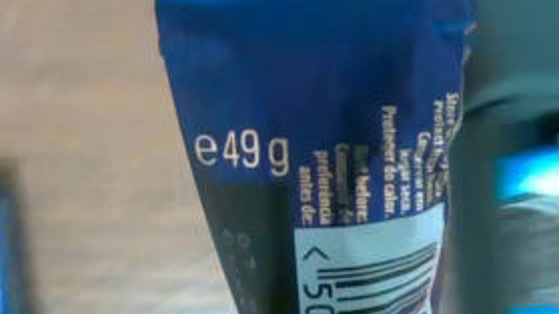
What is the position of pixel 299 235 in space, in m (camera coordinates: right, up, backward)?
(0.002, -0.007, -0.062)

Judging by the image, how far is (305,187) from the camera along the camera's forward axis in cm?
6.0

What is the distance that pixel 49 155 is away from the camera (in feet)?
0.833

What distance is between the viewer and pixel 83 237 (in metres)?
0.252

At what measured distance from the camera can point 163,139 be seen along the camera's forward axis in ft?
0.827

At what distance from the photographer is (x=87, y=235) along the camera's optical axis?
252mm

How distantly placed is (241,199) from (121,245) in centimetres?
19.9

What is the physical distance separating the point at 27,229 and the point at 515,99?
183mm

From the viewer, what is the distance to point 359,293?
0.063 meters

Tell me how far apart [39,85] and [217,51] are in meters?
0.214

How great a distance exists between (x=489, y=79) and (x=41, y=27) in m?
0.173

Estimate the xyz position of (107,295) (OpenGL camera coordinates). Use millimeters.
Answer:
(-63, -51, -251)

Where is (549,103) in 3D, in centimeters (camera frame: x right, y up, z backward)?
(7.3, 1.4, -16.8)

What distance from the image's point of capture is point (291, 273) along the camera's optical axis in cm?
6.4

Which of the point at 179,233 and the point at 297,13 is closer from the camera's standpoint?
the point at 297,13

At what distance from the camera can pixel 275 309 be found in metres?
0.066

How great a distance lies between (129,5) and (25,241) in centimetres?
9.7

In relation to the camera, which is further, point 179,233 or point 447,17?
point 179,233

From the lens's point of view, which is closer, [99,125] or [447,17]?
[447,17]

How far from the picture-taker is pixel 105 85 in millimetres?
254
